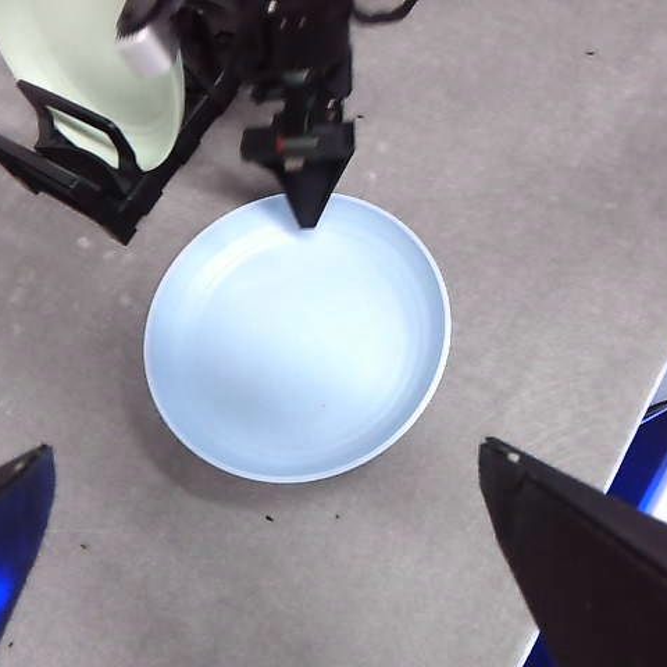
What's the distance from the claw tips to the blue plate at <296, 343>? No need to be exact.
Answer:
~29 cm
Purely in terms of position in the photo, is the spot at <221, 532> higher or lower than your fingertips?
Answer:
lower
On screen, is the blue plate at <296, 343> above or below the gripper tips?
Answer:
above
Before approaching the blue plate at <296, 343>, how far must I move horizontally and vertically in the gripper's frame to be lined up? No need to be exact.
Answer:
2 cm to the right, then 8 cm down
